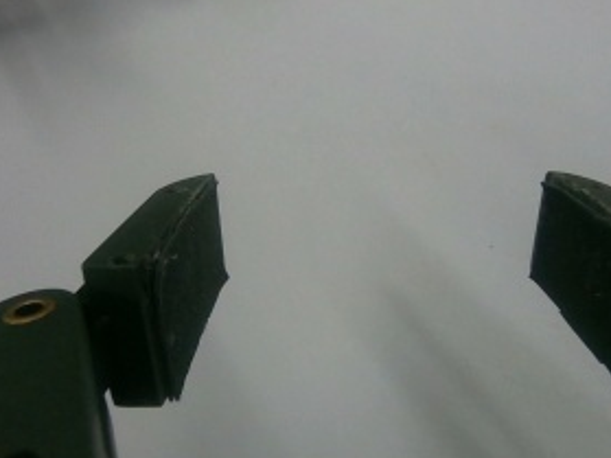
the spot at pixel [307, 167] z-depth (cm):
22
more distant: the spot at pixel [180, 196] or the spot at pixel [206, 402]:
spot at pixel [206, 402]
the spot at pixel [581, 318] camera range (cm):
9
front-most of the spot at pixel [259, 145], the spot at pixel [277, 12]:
spot at pixel [259, 145]
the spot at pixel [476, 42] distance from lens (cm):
23
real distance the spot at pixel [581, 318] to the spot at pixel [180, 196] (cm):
8
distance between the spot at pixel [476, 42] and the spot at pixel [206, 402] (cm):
21
